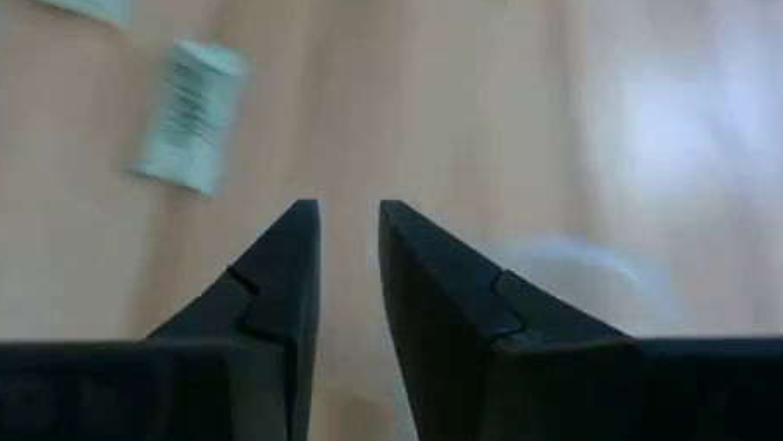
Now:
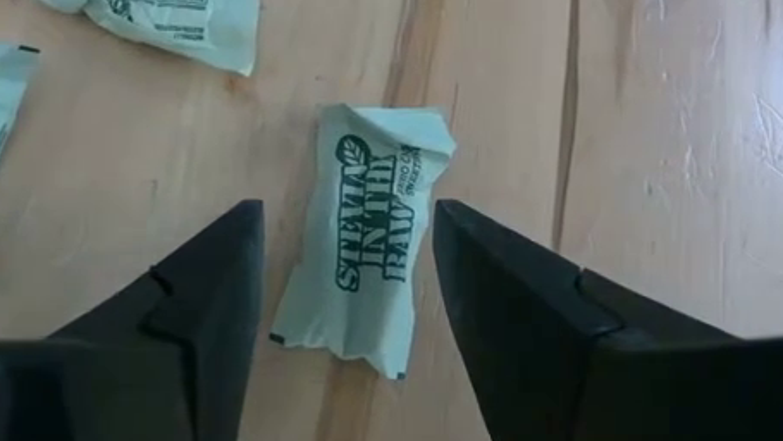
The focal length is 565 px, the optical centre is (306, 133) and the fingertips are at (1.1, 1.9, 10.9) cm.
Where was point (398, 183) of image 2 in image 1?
[203, 87]
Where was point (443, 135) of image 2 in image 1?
[235, 65]
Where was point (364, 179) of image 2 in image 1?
[187, 86]
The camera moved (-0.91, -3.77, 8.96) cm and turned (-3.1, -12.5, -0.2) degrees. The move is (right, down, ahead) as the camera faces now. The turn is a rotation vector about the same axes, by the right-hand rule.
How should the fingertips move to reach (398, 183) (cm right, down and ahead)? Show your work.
Same point in image 1: (203, 87)
Lens distortion: small
With the camera's turn undone = (203, 87) rotated by (3.1, 12.5, 0.2) degrees = (327, 57)
Disparity in y = 57 - 183 = -126 px
Pixels from centre = 57 - 133 = -76 px
Depth = (focal length * move down - pixels from centre * move ahead) / disparity = (565 * (-3.77) - (-76) * 8.96) / (-126) = (-2130.05 - (-680.96)) / (-126) = -1449.09 / (-126) = 11.5 cm
Right of the camera = (x - centre x) * depth / focal length = (398 - 306) * 11.5 / 565 = 1.9 cm
Down from the camera = (y - centre y) * depth / focal length = (183 - 133) * 11.5 / 565 = 1.0 cm
From the fingertips = (right, down, depth) - fingertips = (1.9, 1.0, 11.5) - (1.1, 1.9, 10.9) = (0.8, -0.9, 0.6) cm
Between the fingers? maybe
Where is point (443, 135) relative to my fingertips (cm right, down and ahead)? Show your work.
Same point in image 1: (235, 65)
Lens distortion: small
With the camera's turn undone = (235, 65) rotated by (3.1, 12.5, 0.2) degrees = (359, 34)
Disparity in y = 34 - 135 = -101 px
Pixels from centre = 34 - 133 = -99 px
Depth = (focal length * move down - pixels from centre * move ahead) / disparity = (565 * (-3.77) - (-99) * 8.96) / (-101) = (-2130.05 - (-887.04)) / (-101) = -1243.01 / (-101) = 12.3 cm
Right of the camera = (x - centre x) * depth / focal length = (443 - 306) * 12.3 / 565 = 3.0 cm
Down from the camera = (y - centre y) * depth / focal length = (135 - 133) * 12.3 / 565 = 0.0 cm
From the fingertips = (right, down, depth) - fingertips = (3.0, 0.0, 12.3) - (1.1, 1.9, 10.9) = (1.9, -1.9, 1.4) cm
Between the fingers? no
